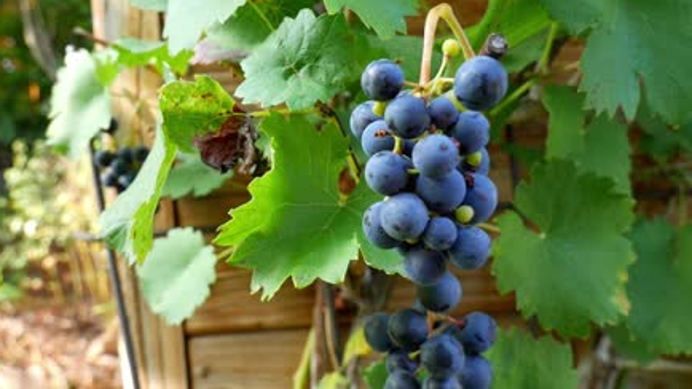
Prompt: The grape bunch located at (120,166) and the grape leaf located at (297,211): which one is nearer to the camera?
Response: It's the grape leaf.

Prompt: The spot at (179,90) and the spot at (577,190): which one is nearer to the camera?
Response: It's the spot at (179,90).

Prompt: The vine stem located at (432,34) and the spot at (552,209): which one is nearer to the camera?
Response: It's the vine stem located at (432,34).

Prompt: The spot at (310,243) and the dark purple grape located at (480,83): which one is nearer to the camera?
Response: It's the dark purple grape located at (480,83).

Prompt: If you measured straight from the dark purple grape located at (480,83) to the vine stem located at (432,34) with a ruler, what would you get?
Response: They're about 0.030 meters apart.

